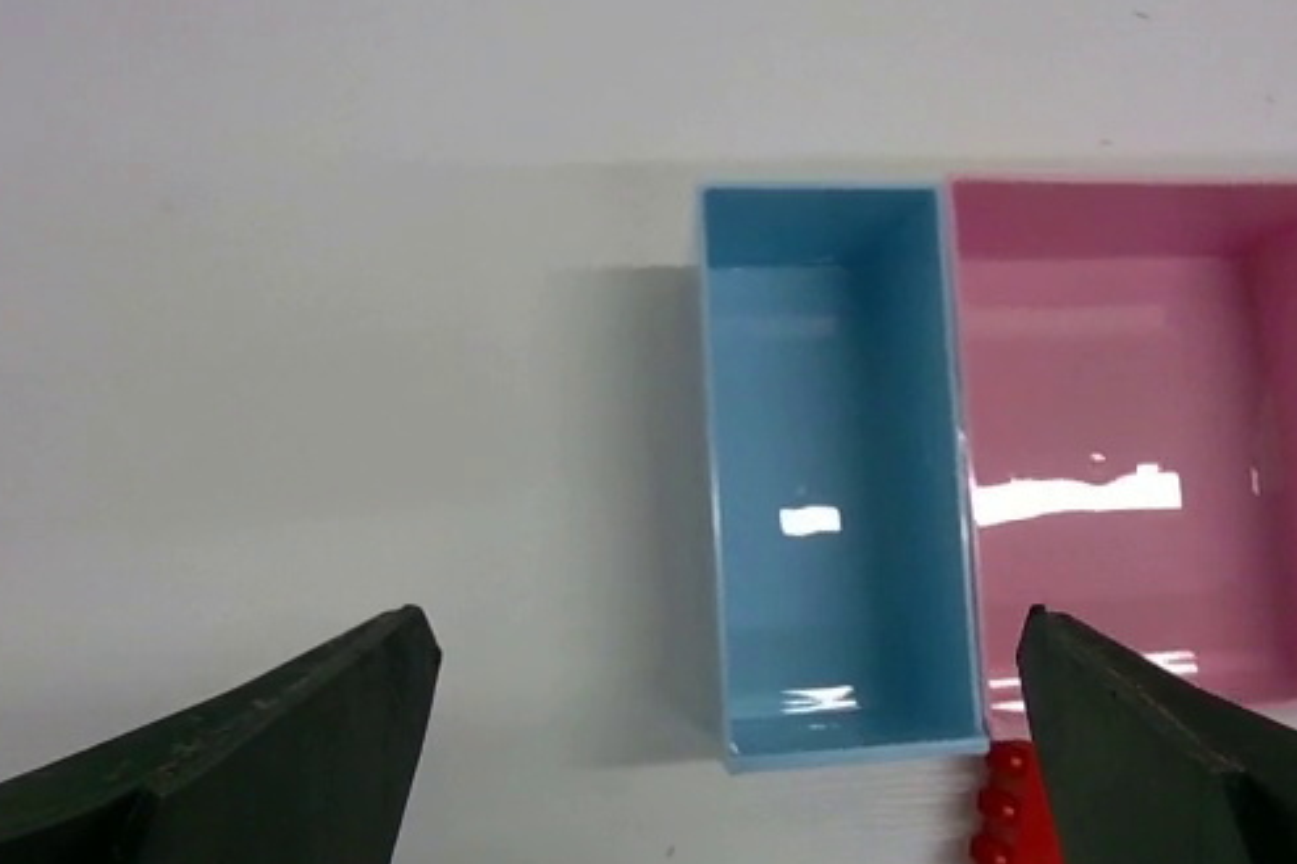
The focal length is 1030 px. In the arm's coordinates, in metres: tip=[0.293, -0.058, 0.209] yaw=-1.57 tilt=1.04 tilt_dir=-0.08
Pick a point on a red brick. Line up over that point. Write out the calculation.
Red brick: pixel (1017, 836)
Spot straight below the gripper: (661, 653)
Gap right in the picture ~ 0.113 m
Gap up in the picture ~ -0.060 m
Picture right, in the arm's axes = (cos(yaw), sin(yaw)) = (cos(-1.57), sin(-1.57)) = (0.001, -1.000)
Picture up, in the arm's axes = (-sin(yaw), cos(yaw)) = (1.000, 0.001)
Move = gap right * picture right + gap up * picture up = 0.113 * (0.001, -1.000) + (-0.060) * (1.000, 0.001) = (-0.060, -0.113) m
Target = tip + move = (0.293, -0.058) + (-0.060, -0.113) = (0.233, -0.171) m
Distance to move = sqrt((-0.060)**2 + (-0.113)**2) = 0.128 m
Lined up before the move (within 0.02 m)? 0.128 >= 0.02, so no
